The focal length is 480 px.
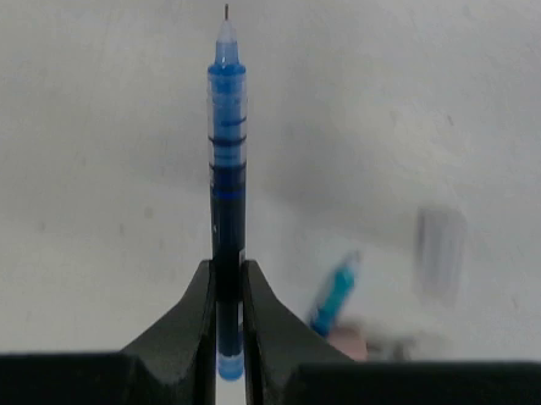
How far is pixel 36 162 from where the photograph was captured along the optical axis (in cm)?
18.5

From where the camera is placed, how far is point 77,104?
0.17 meters

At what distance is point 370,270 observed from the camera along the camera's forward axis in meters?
0.20

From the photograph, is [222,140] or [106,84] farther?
[106,84]

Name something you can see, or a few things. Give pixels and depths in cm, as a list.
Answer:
- blue pen (227,145): 11.7 cm

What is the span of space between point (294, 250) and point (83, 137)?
94mm

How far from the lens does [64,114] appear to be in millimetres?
175

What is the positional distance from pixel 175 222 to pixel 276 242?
0.138 feet

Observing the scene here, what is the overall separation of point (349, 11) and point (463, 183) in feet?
0.24

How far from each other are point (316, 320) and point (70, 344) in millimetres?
124

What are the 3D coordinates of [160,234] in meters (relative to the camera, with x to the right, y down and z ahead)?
(-0.046, 0.013, 0.198)

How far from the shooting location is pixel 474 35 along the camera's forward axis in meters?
0.15

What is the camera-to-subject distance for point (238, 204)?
0.415 ft

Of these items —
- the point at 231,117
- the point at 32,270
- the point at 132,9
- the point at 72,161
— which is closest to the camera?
the point at 231,117

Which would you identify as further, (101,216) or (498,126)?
(101,216)

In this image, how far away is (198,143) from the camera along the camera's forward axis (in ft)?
0.58

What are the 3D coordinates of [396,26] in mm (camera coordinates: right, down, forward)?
(40, -56, 155)

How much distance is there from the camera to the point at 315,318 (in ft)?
0.67
